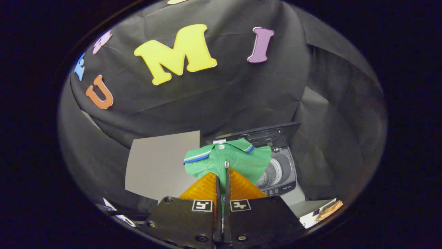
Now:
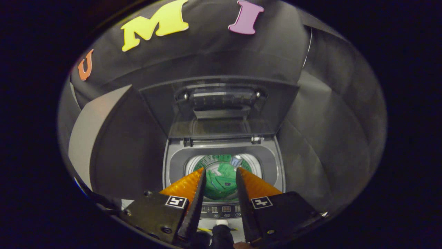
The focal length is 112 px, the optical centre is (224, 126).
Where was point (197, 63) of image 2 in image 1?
[224, 92]
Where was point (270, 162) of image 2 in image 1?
[286, 162]
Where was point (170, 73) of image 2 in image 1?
[202, 101]
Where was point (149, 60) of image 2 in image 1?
[181, 92]
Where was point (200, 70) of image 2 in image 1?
[227, 96]
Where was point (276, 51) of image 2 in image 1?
[284, 75]
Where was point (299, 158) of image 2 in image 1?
[307, 154]
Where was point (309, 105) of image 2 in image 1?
[311, 116]
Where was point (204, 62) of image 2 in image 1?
[230, 91]
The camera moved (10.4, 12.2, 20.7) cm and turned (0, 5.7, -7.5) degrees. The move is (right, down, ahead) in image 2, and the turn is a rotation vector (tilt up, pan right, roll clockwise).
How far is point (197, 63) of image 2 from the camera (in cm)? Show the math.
In image 1: (224, 92)
Lens distortion: too large to triangulate
Depth ≈ 47.8 cm
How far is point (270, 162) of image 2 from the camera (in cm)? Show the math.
In image 1: (286, 162)
Lens distortion: too large to triangulate
Depth ≈ 30.6 cm
